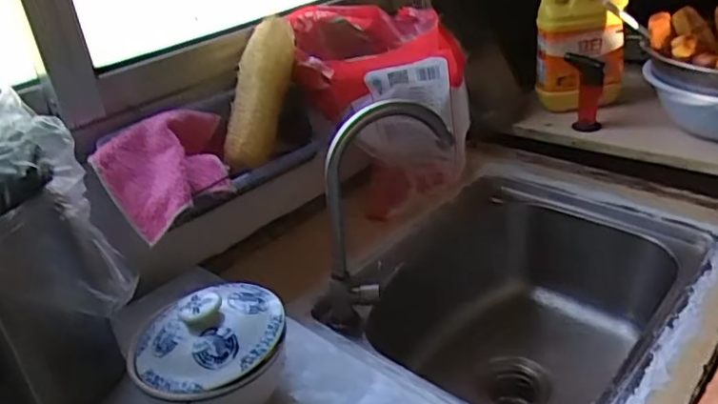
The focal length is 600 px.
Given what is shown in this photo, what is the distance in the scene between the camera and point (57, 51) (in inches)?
25.24

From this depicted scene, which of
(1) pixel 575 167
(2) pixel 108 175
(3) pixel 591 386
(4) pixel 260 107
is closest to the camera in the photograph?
(2) pixel 108 175

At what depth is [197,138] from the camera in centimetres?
72.8

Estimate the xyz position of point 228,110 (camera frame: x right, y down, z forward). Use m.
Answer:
(-0.168, -0.118, 0.775)

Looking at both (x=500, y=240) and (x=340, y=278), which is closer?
(x=340, y=278)

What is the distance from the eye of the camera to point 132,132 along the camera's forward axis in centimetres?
67.8

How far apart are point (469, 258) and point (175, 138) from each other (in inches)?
21.55

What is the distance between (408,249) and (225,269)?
0.280 meters

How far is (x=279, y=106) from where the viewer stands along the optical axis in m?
0.759

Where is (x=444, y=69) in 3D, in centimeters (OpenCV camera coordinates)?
(11.9, -18.6, 84.4)

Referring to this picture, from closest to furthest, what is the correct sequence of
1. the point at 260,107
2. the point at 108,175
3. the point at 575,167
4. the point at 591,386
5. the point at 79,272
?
the point at 79,272
the point at 108,175
the point at 260,107
the point at 591,386
the point at 575,167

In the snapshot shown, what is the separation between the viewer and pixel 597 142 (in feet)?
3.198

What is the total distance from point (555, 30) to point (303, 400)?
0.740 m

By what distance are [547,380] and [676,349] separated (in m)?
0.270

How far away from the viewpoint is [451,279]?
3.375ft

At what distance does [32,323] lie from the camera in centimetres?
54.2

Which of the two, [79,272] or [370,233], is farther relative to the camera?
[370,233]

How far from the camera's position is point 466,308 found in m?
1.019

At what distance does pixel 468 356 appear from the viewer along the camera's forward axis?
95.4cm

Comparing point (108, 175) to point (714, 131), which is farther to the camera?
point (714, 131)

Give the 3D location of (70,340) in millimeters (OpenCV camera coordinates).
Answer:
(-275, 132, 576)

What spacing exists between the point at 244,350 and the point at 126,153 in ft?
0.925

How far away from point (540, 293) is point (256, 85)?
0.601m
